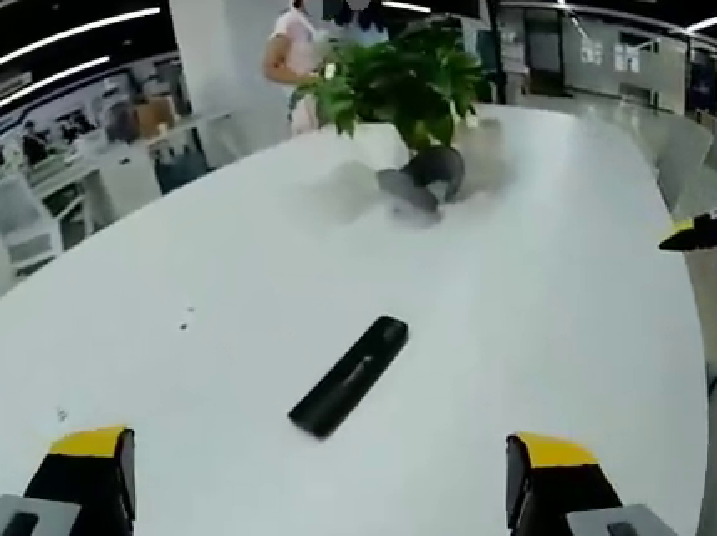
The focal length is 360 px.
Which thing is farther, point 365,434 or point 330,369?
point 330,369

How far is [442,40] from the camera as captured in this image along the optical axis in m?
0.563

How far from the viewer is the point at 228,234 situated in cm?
60.0

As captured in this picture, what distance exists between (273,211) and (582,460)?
0.647m

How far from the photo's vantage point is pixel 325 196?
0.687 metres

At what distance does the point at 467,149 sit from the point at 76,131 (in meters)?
5.223

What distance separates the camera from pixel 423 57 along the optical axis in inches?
20.59

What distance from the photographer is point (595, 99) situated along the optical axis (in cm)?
469.4

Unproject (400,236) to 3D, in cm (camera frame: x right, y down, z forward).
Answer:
(6.3, -4.7, 52.6)

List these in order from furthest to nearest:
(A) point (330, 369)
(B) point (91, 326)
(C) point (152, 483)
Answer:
(B) point (91, 326), (A) point (330, 369), (C) point (152, 483)

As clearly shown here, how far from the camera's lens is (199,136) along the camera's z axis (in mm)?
2654

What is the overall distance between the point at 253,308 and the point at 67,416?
0.279 metres

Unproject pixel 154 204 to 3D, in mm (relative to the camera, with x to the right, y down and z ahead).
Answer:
(-544, -170, 822)

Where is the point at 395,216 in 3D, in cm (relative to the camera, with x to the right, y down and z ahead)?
(6.2, -8.6, 58.2)

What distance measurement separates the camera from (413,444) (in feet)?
0.843

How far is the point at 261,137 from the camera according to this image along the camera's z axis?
8.436ft

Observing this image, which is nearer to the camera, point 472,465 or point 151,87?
point 472,465

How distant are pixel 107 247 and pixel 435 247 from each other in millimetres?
677

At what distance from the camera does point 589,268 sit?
40.6 cm

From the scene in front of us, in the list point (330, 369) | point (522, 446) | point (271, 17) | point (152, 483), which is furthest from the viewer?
point (271, 17)

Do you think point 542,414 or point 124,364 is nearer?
point 542,414

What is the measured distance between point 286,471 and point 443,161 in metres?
0.546

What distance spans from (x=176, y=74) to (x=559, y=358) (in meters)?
5.168
